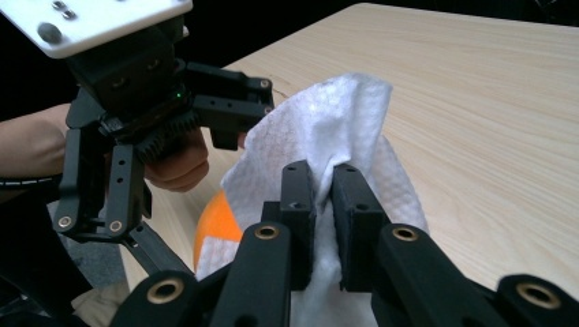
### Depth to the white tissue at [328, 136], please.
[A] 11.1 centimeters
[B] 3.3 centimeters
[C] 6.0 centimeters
[A] 11.1 centimeters

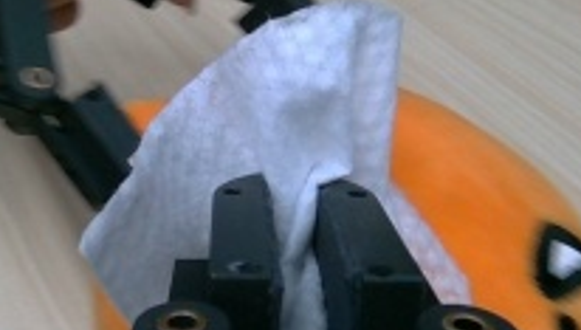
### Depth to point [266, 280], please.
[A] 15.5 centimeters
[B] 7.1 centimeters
[B] 7.1 centimeters

